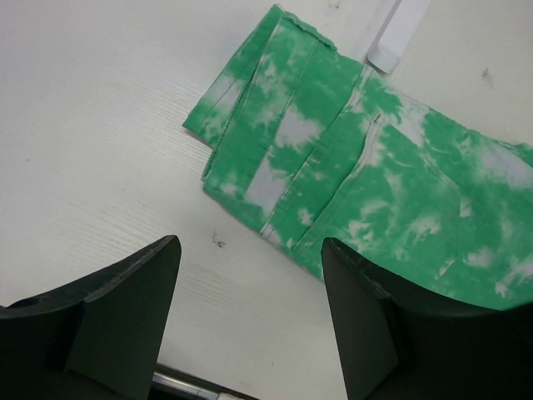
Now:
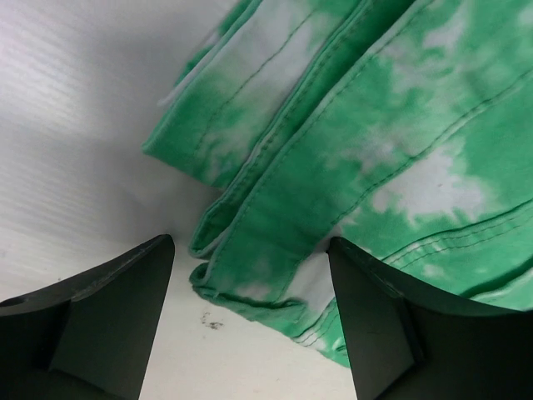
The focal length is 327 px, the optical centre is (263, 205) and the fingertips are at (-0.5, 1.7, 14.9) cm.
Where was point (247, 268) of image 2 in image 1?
[225, 176]
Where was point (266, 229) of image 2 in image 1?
[232, 158]
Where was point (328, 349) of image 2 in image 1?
[283, 244]
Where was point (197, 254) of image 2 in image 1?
[205, 178]
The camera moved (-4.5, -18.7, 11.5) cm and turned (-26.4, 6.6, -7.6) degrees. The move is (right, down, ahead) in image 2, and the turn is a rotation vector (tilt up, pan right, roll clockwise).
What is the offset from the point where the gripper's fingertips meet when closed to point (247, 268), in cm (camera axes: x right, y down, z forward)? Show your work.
Same point in image 1: (225, 176)
Lens distortion: small
Without the rotation = (225, 176) rotated by (26.4, -6.6, 7.6) degrees = (192, -7)
Disparity in y = -7 − 268 = -275 px
Pixels from centre = -7 − 205 = -212 px
Depth = (focal length × move down − pixels from centre × move ahead) ÷ disparity = (327 × (-18.7) − (-212) × 11.5) ÷ (-275) = (-6114.9 − (-2438)) ÷ (-275) = -3676.9 ÷ (-275) = 13.4 cm
Right of the camera = (x − centre x) × depth ÷ focal length = (247 − 263) × 13.4 ÷ 327 = -0.7 cm
Down from the camera = (y − centre y) × depth ÷ focal length = (268 − 205) × 13.4 ÷ 327 = 2.6 cm
From the fingertips = (right, down, depth) − fingertips = (-0.7, 2.6, 13.4) − (-0.5, 1.7, 14.9) = (-0.2, 0.9, -1.5) cm
Between the fingers? yes
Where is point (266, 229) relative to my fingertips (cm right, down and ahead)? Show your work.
Same point in image 1: (232, 158)
Lens distortion: small
Without the rotation = (232, 158) rotated by (26.4, -6.6, 7.6) degrees = (202, -31)
Disparity in y = -31 − 229 = -260 px
Pixels from centre = -31 − 205 = -236 px
Depth = (focal length × move down − pixels from centre × move ahead) ÷ disparity = (327 × (-18.7) − (-236) × 11.5) ÷ (-260) = (-6114.9 − (-2714)) ÷ (-260) = -3400.9 ÷ (-260) = 13.1 cm
Right of the camera = (x − centre x) × depth ÷ focal length = (266 − 263) × 13.1 ÷ 327 = 0.1 cm
Down from the camera = (y − centre y) × depth ÷ focal length = (229 − 205) × 13.1 ÷ 327 = 1.0 cm
From the fingertips = (right, down, depth) − fingertips = (0.1, 1.0, 13.1) − (-0.5, 1.7, 14.9) = (0.6, -0.7, -1.8) cm
Between the fingers? no
